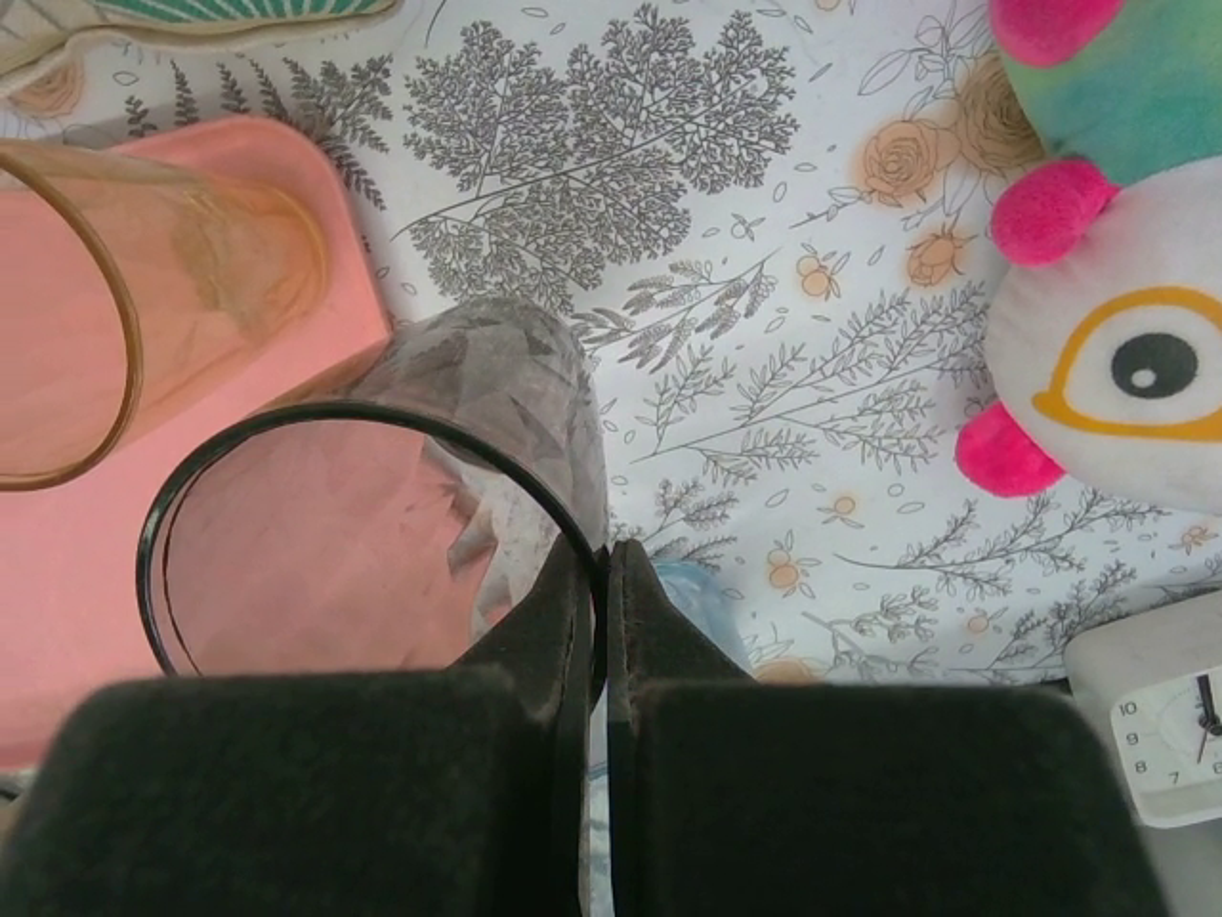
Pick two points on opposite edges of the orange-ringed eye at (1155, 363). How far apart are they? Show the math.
Physical size ≈ 2.0 cm
Opposite edges: (1155, 333), (1155, 398)
Apparent size = 398 − 333 = 65 px
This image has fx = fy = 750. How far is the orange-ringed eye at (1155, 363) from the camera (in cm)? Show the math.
Depth = focal length × physical size / apparent size = 750 × 2.0 / 65 = 23.1 cm
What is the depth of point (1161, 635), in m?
0.32
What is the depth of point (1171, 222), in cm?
21.5
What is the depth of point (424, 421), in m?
0.11
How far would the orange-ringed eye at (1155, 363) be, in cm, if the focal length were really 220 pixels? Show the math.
Depth = focal length × physical size / apparent size = 220 × 2.0 / 65 = 6.8 cm
